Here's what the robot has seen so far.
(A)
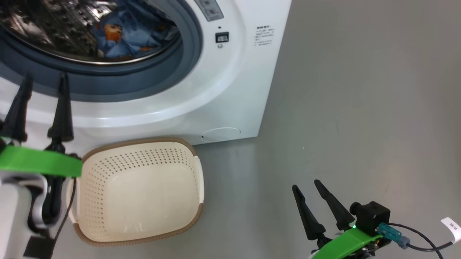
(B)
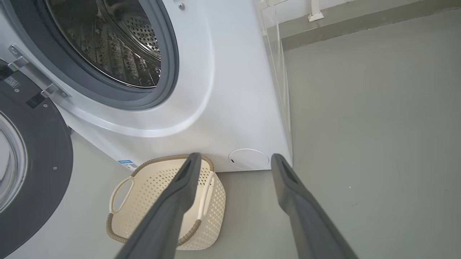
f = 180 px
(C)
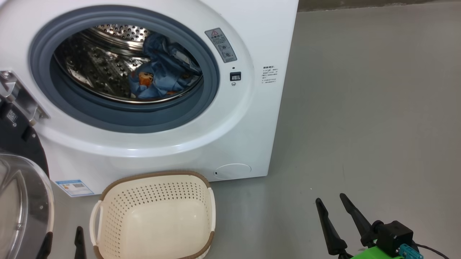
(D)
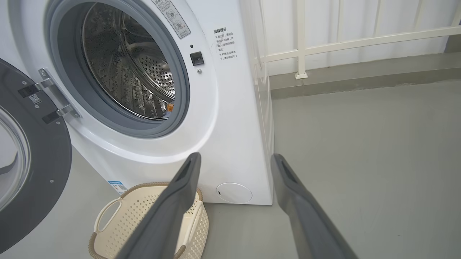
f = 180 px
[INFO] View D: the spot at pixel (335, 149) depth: 65 cm
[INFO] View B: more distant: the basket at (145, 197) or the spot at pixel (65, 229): The spot at pixel (65, 229)
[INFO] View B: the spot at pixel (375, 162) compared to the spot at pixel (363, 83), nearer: The spot at pixel (375, 162)
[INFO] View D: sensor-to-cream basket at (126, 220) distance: 52 cm
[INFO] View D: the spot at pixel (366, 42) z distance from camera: 93 cm
